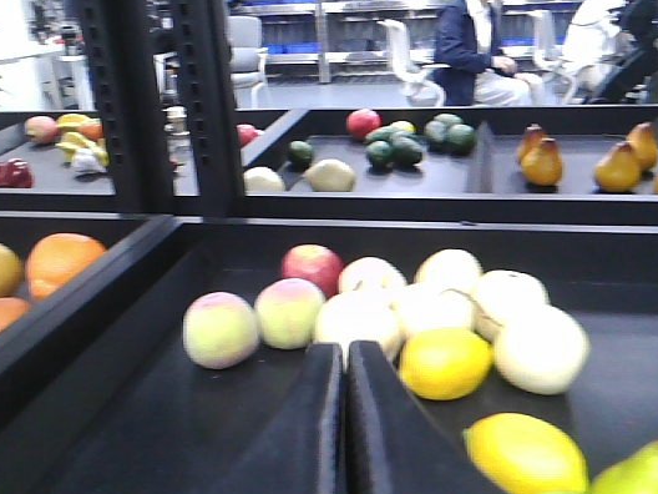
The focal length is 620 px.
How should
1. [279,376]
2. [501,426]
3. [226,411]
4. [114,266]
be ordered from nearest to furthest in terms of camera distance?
1. [501,426]
2. [226,411]
3. [279,376]
4. [114,266]

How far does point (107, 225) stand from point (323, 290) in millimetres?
368

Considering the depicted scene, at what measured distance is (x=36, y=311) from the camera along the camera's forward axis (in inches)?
25.30

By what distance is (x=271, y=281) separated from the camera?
84.4cm

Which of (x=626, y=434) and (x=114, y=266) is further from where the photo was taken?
(x=114, y=266)

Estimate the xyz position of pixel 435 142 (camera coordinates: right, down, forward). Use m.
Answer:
(0.248, -0.243, 1.428)

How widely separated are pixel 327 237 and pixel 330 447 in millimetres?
756

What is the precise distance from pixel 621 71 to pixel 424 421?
254.0cm

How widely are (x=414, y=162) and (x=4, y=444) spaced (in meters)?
0.96

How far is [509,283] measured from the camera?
64.5 cm

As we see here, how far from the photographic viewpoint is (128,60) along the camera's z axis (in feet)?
2.85

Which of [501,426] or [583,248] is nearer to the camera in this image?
[501,426]

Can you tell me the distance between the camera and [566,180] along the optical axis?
1173mm

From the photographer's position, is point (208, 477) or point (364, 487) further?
point (208, 477)

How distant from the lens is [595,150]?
135.8cm

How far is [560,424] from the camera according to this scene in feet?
1.78

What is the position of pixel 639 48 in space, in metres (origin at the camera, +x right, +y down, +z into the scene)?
(1.140, -0.731, 2.246)

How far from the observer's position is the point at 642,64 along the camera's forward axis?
7.418ft

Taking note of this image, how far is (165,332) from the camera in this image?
731 mm

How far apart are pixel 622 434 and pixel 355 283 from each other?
29.5cm

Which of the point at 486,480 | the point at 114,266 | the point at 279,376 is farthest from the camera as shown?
the point at 114,266

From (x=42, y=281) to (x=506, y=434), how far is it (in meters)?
0.57

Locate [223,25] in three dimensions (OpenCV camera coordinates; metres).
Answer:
(-0.145, -0.305, 0.850)
